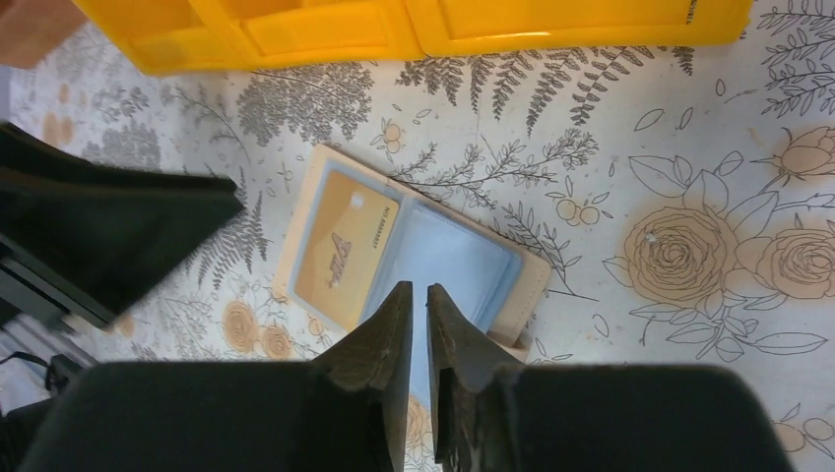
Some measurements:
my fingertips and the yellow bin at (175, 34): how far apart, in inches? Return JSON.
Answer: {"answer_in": 9.5}
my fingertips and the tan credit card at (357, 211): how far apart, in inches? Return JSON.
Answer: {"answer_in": 4.3}
